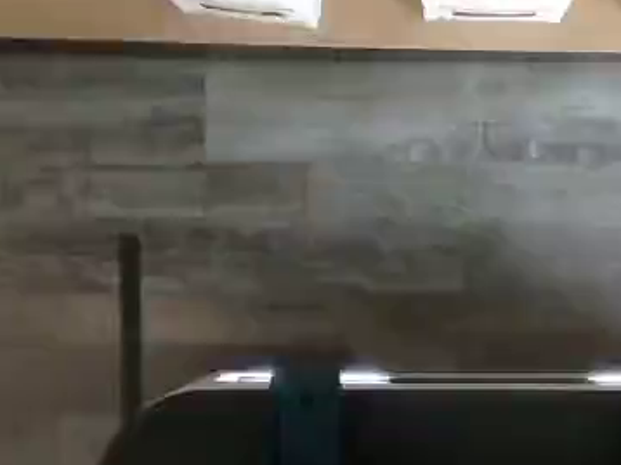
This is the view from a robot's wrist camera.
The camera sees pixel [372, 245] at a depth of 99cm.
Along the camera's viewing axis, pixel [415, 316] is 99cm out.
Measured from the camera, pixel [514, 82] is 97cm away.
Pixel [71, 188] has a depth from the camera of 103cm.
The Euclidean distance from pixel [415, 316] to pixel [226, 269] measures 19cm.
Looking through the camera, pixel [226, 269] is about 101cm away.
